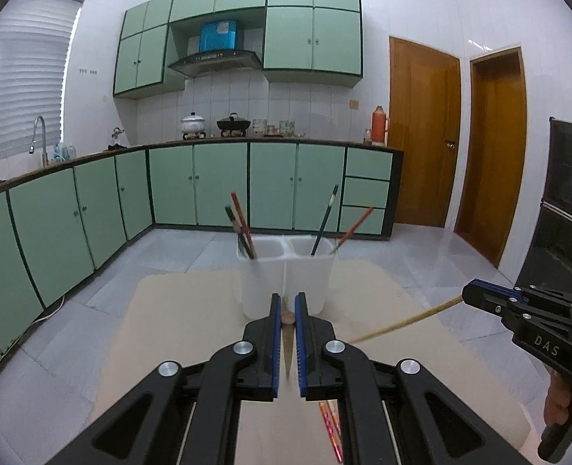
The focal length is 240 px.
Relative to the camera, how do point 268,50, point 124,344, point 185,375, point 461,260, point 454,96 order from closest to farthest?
point 185,375, point 124,344, point 268,50, point 461,260, point 454,96

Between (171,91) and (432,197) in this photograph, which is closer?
(171,91)

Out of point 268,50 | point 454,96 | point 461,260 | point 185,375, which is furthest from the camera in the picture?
point 454,96

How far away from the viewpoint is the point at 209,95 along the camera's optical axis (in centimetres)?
205.8

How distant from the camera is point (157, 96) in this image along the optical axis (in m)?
2.059

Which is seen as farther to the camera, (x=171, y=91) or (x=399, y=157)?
(x=171, y=91)

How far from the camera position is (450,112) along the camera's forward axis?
1.887 m

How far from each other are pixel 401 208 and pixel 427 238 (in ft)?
1.467

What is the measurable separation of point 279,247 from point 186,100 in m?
2.413

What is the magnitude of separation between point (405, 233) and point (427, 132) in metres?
1.076

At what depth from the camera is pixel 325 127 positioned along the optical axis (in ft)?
6.951

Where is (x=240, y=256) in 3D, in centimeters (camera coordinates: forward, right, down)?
(33.9, -6.4, 3.5)

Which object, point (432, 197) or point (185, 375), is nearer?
point (185, 375)

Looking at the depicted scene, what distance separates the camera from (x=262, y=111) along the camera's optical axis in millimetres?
2101

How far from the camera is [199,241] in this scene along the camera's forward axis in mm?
1843

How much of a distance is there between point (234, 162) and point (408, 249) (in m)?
1.566

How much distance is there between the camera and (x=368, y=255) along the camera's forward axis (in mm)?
1707

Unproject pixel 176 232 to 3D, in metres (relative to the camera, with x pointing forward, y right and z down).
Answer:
(1.970, -0.958, 0.000)

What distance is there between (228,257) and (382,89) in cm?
206.2

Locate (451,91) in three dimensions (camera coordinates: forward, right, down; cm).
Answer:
(179.2, 174.5, -151.2)

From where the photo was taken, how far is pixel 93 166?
1.155 meters

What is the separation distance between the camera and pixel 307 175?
178.6cm

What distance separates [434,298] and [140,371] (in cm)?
146.1
